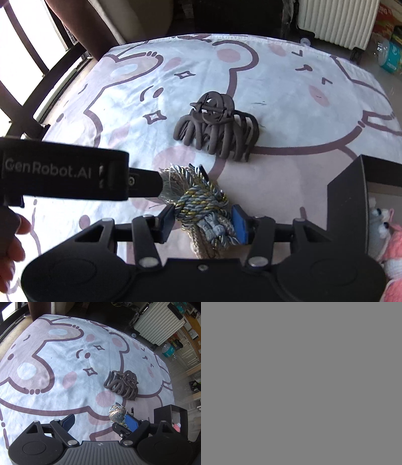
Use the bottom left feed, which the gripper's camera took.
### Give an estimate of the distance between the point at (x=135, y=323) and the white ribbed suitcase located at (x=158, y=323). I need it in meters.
0.210 m

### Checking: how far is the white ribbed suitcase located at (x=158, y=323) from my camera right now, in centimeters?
50.5 cm

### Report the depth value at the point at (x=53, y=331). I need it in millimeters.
232 mm

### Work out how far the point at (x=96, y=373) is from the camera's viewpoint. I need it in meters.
0.233 m

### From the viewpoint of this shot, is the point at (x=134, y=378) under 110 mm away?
no

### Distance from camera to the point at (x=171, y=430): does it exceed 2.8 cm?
yes

